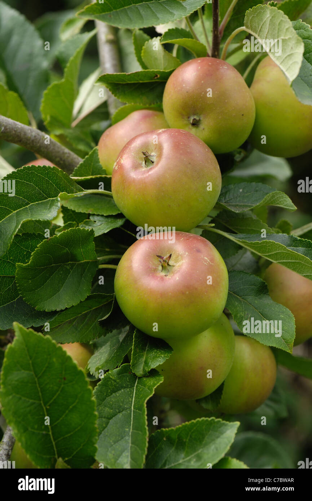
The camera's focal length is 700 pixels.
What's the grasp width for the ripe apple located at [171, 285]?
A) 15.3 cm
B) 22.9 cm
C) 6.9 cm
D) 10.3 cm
C)
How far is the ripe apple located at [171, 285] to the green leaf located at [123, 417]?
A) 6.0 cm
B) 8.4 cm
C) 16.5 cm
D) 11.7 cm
B)
